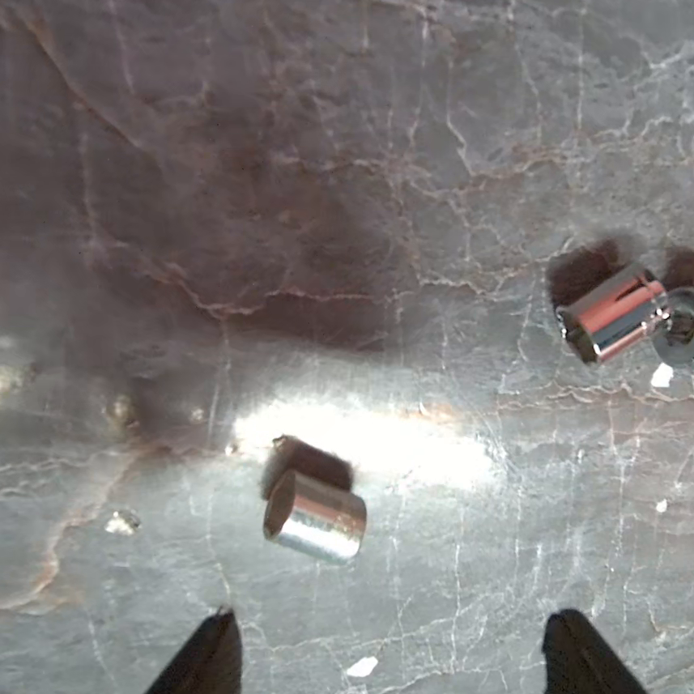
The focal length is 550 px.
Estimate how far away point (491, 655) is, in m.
0.17
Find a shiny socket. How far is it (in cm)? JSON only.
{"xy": [314, 517], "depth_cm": 12.1}
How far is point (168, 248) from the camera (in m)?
0.11
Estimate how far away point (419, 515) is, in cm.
14.7
